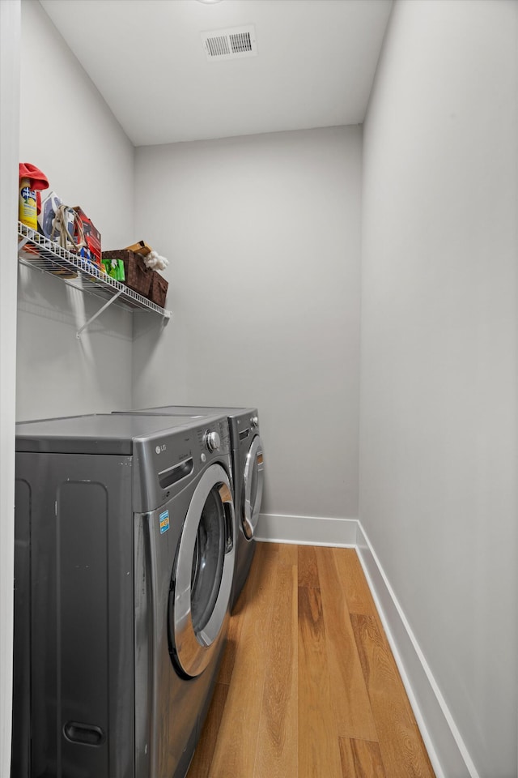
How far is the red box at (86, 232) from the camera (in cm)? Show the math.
Edges: (74, 207), (99, 265)
Actual span: about 27.6 cm
Span in pixels = sqrt((99 - 74)^2 + (265 - 207)^2) = 63 px
Focal length: about 370 px
Depth = focal length * actual span / span in pixels = 370 * 27.6 / 63 = 162.1 cm
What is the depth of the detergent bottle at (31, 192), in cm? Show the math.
Edges: (34, 165), (33, 229)
Actual span: about 21.7 cm
Span in pixels = sqrt((34 - 33)^2 + (229 - 165)^2) = 64 px
Depth = focal length * actual span / span in pixels = 370 * 21.7 / 64 = 125.5 cm
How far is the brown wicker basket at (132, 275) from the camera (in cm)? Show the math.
Edges: (105, 250), (148, 297)
Actual span: about 33.0 cm
Span in pixels = sqrt((148 - 105)^2 + (297 - 250)^2) = 64 px
Depth = focal length * actual span / span in pixels = 370 * 33.0 / 64 = 190.8 cm
